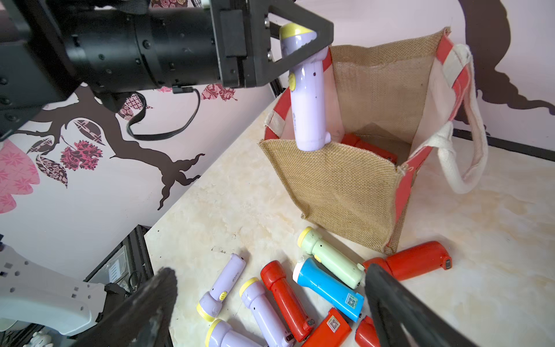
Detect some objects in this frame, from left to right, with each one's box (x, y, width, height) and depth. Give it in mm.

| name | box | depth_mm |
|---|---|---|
| burlap tote bag | [259, 28, 228, 226] | 377 |
| red flashlight | [260, 261, 54, 81] | 370 |
| blue flashlight | [293, 258, 71, 64] | 346 |
| light green flashlight | [297, 227, 68, 62] | 375 |
| red flashlight | [363, 241, 89, 40] | 300 |

